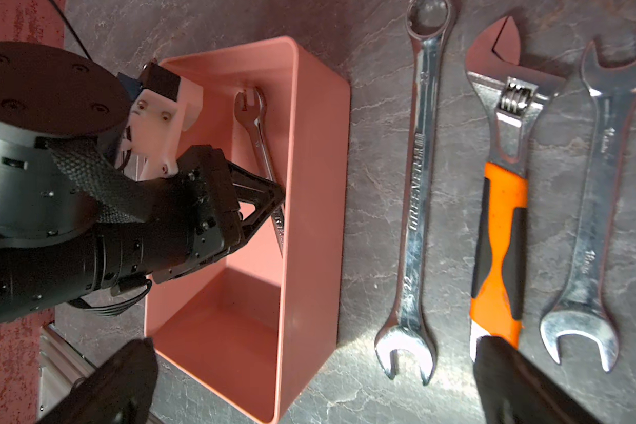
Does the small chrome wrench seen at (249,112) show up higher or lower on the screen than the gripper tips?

Higher.

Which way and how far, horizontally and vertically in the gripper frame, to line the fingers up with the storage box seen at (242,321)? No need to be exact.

Left by 68mm, down by 193mm.

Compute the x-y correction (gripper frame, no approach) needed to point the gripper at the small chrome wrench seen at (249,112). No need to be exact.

Left by 63mm, down by 24mm.

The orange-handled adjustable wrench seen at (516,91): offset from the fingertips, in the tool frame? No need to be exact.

Right by 123mm, up by 31mm, forward by 144mm.

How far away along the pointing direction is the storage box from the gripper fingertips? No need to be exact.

176mm.

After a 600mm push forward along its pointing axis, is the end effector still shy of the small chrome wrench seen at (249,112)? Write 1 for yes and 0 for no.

0

